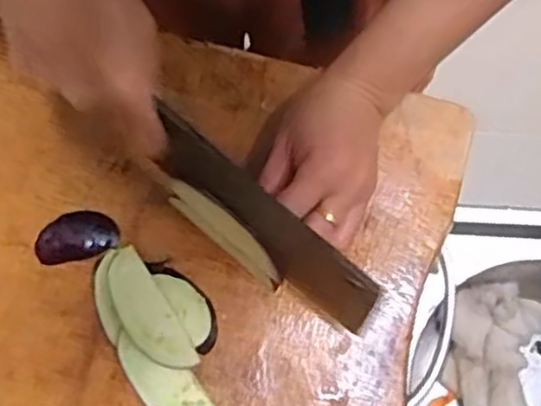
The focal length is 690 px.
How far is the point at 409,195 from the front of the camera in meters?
0.450

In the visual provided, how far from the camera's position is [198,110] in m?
0.466

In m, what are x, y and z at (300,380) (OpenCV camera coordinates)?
(0.019, 0.110, 0.430)

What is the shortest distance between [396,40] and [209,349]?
21.9 centimetres

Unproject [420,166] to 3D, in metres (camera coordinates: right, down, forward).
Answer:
(0.098, -0.024, 0.454)

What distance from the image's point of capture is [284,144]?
1.356 ft

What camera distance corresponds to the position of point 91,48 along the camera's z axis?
1.065 feet

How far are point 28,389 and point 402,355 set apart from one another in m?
0.233

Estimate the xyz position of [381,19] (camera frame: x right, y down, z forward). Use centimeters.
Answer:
(6.5, -10.8, 40.8)

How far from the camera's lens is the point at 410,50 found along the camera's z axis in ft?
1.329

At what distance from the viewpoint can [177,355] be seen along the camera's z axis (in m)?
0.416

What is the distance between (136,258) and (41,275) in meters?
0.064

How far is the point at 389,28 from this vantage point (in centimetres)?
40.5

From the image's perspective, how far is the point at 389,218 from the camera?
44.8 centimetres

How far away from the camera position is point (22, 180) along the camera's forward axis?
0.450 metres

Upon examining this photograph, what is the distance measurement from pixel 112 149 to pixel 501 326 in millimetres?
368
